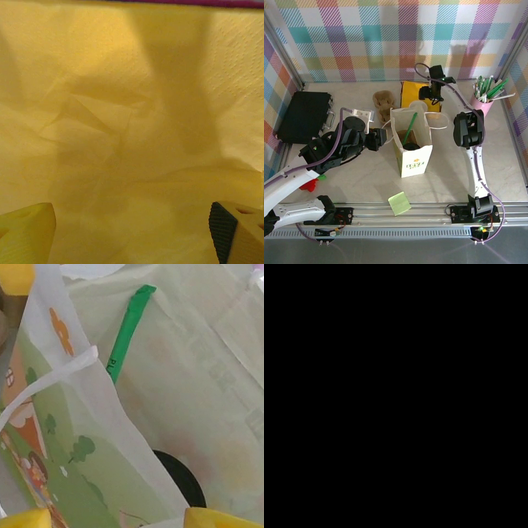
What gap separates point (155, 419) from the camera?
356 mm

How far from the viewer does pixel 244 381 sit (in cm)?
27.3

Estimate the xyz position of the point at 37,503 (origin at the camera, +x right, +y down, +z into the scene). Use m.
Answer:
(-0.089, 0.102, 0.353)

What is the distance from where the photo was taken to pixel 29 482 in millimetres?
341

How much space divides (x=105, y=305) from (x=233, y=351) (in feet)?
0.335

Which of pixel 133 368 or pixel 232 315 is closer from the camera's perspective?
pixel 232 315

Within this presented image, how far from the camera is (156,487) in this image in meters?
0.174

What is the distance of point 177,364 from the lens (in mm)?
312

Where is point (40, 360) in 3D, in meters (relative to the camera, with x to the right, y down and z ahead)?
(-0.055, -0.021, 0.221)

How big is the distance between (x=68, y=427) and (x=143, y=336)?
0.131m

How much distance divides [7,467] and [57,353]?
215 millimetres

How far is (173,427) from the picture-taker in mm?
343

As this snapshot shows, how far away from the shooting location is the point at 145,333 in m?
0.318

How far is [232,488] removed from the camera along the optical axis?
1.033 ft

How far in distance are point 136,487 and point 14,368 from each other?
0.416 ft

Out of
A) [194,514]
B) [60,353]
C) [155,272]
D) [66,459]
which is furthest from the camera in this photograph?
[155,272]

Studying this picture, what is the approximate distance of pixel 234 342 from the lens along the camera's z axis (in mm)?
266

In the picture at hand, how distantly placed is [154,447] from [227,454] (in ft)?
0.271

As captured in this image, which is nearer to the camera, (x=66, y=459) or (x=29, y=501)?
(x=66, y=459)

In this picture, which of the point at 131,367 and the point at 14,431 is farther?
the point at 131,367

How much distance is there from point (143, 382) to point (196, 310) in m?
0.094

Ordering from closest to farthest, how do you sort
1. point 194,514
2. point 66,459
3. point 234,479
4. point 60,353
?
point 194,514 → point 60,353 → point 66,459 → point 234,479

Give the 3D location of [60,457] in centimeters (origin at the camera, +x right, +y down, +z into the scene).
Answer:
(-4.8, 4.1, 25.1)
